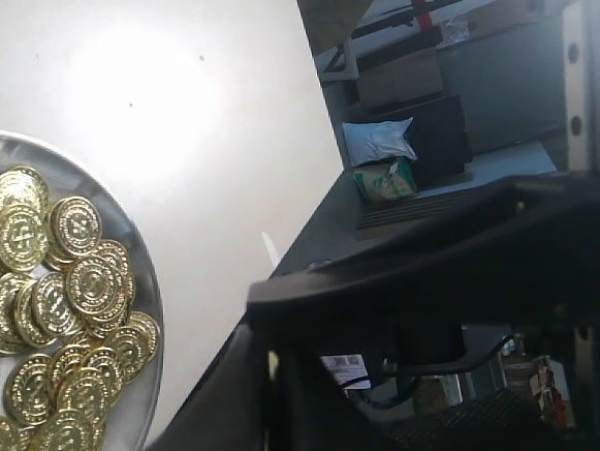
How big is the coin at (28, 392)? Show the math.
True size ≈ 3.2 cm
Opposite edges: (26, 358), (30, 424)
Apparent size = √((30 - 26)² + (424 - 358)²) = 66 px
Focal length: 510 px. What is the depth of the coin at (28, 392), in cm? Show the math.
Depth = focal length · true size / apparent size = 510 · 3.2 / 66 = 24.7 cm
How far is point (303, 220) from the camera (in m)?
0.658
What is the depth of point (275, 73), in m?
0.664
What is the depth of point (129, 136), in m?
0.369
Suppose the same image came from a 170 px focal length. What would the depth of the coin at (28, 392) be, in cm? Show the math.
Depth = focal length · true size / apparent size = 170 · 3.2 / 66 = 8.2 cm
